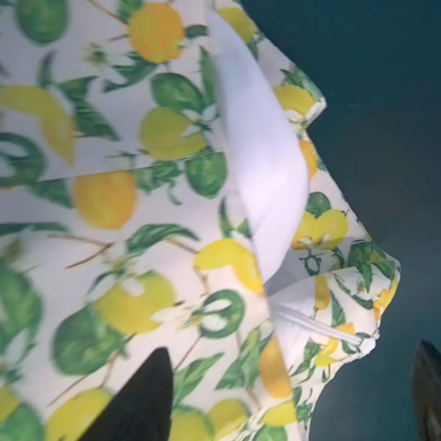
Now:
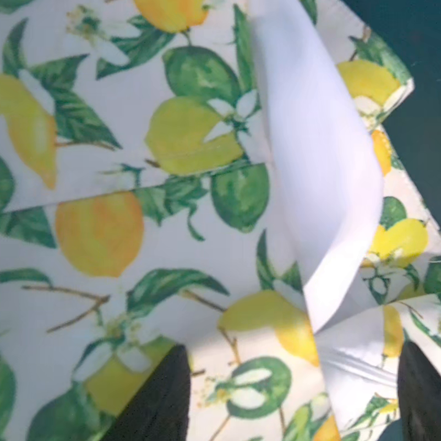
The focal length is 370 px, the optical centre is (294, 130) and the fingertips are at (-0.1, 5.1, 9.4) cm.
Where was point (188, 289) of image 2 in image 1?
[171, 237]
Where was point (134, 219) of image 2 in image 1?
[129, 190]
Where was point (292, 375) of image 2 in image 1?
[245, 304]
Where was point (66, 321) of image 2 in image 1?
[80, 260]
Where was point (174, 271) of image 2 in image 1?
[160, 225]
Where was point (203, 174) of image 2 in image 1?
[179, 160]
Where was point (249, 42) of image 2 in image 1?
[211, 71]
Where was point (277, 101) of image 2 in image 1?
[231, 110]
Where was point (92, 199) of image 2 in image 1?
[100, 174]
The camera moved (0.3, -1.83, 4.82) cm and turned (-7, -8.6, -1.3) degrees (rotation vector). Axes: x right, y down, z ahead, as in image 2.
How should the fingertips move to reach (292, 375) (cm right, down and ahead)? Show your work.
Same point in image 1: (245, 304)
Lens distortion: small
Corrected for the turn = (245, 304) rotated by (7, 8.6, 1.3) degrees = (299, 250)
Disparity in y = 250 - 375 = -125 px
Pixels from centre = 250 - 130 = 120 px
Depth = (focal length · move down - pixels from centre · move ahead) / disparity = (370 · (-1.83) - 120 · 4.82) / (-125) = (-677.1 - 578.4) / (-125) = -1255.5 / (-125) = 10.0 cm
Right of the camera ≈ -0.1 cm
Down from the camera ≈ 6.1 cm
From the fingertips = (right, down, depth) - fingertips = (-0.1, 6.1, 10.0) - (-0.1, 5.1, 9.4) = (0.0, 1.0, 0.6) cm
Between the fingers? maybe
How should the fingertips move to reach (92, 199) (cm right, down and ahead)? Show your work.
Same point in image 1: (100, 174)
Lens distortion: small
Corrected for the turn = (100, 174) rotated by (7, 8.6, 1.3) degrees = (167, 124)
Disparity in x = 167 - 92 = 75 px
Pixels from centre = 167 - 294 = -127 px
Depth = (focal length · move right - pixels from centre · move ahead) / disparity = (370 · 0.3 - (-127) · 4.82) / 75 = (111 - (-612.14)) / 75 = 723.14 / 75 = 9.6 cm
Right of the camera = (x - centre x) · depth / focal length = (92 - 294) · 9.6 / 370 = -5.2 cm
Down from the camera = (y - centre y) · depth / focal length = (199 - 130) · 9.6 / 370 = 1.8 cm
From the fingertips = (right, down, depth) - fingertips = (-5.2, 1.8, 9.6) - (-0.1, 5.1, 9.4) = (-5.1, -3.3, 0.2) cm
Between the fingers? no
